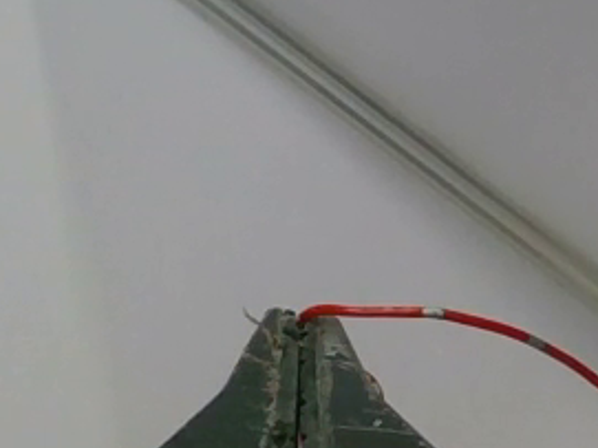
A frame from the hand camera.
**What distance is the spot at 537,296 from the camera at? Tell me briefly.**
From the lens, the spot at 537,296 is about 103.8 cm away.

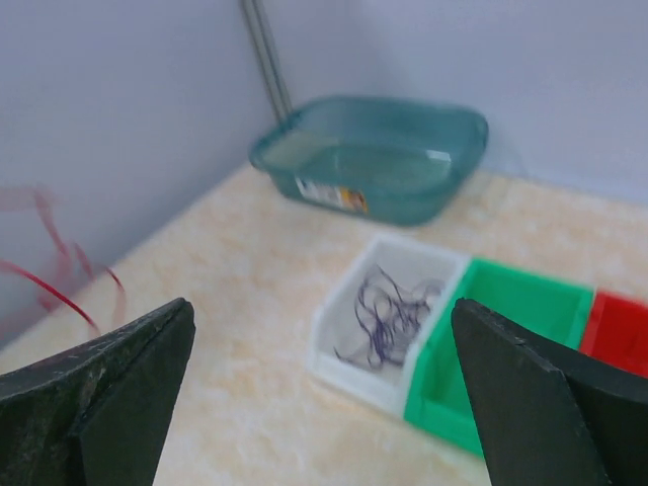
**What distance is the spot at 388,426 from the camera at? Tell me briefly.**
From the lens, the spot at 388,426 is about 43.7 cm away.

